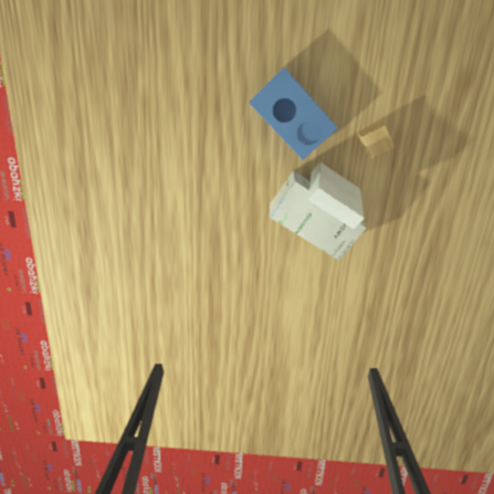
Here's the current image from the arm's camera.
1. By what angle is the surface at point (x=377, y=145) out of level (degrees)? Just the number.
0
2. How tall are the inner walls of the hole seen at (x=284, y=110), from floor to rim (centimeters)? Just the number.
1.7
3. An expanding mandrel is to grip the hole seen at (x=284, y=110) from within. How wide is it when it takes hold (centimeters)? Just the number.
2.7
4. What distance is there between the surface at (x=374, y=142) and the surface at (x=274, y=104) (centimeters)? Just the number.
12.2
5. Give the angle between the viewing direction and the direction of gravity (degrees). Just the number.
26
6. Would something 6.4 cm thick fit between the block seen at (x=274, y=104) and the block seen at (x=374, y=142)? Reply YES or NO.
NO
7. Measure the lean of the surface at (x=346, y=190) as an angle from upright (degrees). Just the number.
11
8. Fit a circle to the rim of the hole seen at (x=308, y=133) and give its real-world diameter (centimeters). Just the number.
2.7
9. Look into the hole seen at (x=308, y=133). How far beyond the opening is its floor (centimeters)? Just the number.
0.4
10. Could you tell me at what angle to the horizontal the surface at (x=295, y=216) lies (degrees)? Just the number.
0
